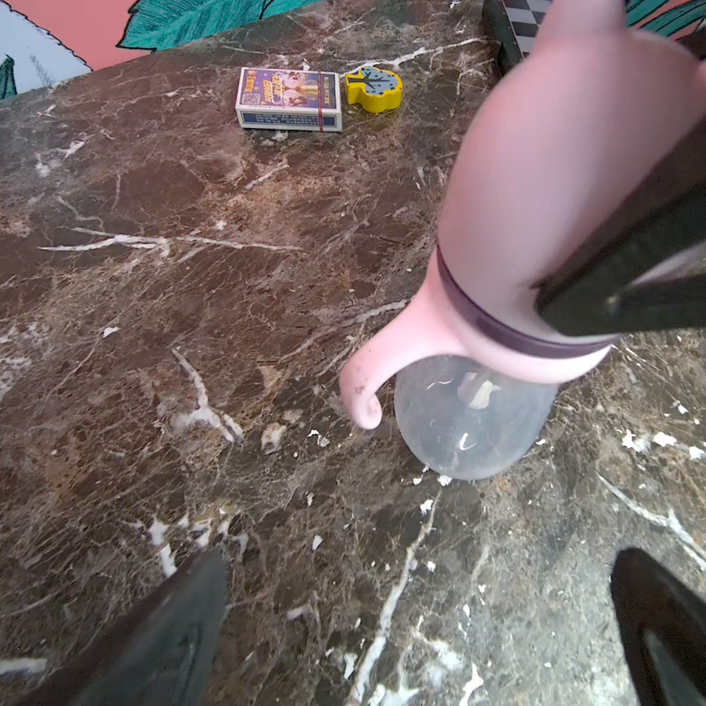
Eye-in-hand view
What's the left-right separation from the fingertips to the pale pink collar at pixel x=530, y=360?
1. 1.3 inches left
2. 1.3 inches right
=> 2.
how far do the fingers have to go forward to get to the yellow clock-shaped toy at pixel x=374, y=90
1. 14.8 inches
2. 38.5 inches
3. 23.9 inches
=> 1.
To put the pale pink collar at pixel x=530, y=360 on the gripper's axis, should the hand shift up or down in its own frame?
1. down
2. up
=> 2.
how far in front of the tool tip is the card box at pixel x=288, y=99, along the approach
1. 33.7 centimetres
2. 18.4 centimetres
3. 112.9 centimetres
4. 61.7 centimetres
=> 1.
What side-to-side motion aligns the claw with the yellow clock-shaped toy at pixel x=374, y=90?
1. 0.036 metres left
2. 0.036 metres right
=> 1.
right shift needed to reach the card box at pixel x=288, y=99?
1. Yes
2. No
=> 2.
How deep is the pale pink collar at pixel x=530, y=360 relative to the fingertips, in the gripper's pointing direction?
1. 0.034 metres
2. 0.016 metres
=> 1.
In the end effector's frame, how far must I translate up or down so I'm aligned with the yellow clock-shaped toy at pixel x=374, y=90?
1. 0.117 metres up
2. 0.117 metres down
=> 1.
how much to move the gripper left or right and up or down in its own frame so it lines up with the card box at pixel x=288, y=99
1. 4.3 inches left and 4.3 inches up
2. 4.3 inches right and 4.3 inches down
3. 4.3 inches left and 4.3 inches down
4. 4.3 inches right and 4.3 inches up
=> 1.
